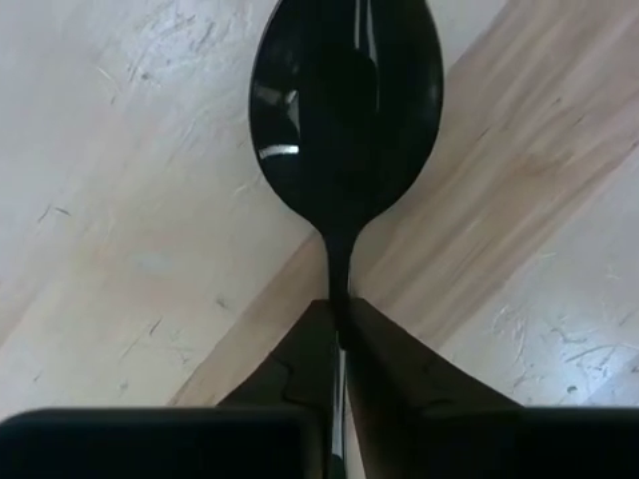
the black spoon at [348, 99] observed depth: 0.095 meters
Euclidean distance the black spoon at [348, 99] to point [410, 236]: 0.036 meters
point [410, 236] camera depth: 0.108 meters
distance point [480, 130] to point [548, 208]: 0.027 meters
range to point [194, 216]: 0.104 meters
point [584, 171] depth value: 0.106 meters
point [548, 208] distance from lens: 0.108 meters
